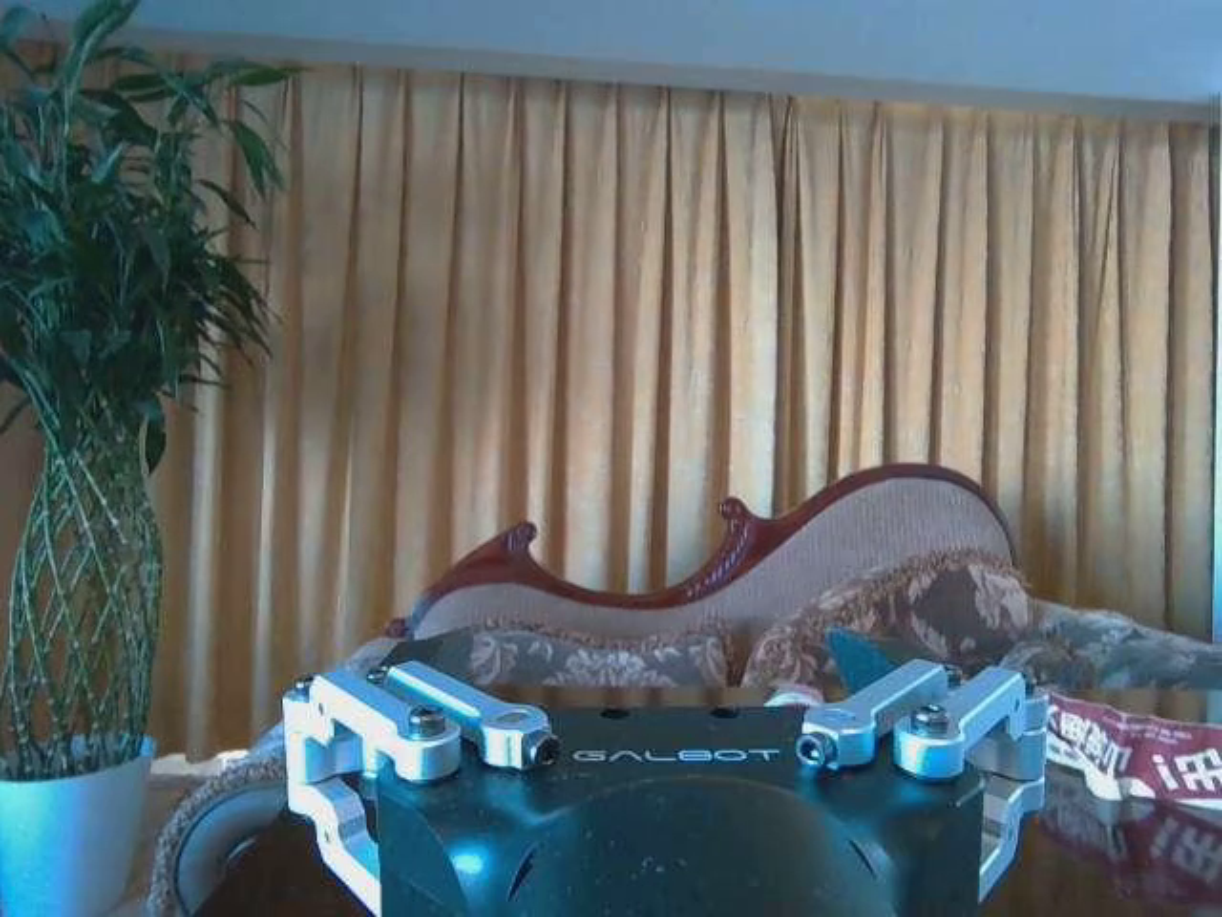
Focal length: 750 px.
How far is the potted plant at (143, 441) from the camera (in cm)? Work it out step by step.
True size ≈ 179.2 cm
Edges: (143, 50), (143, 805)
Apparent size = 805 - 50 = 755 px
Depth = focal length × true size / apparent size = 750 × 179.2 / 755 = 178.0 cm
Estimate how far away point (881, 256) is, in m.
2.650
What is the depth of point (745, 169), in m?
2.566
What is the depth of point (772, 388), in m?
2.535
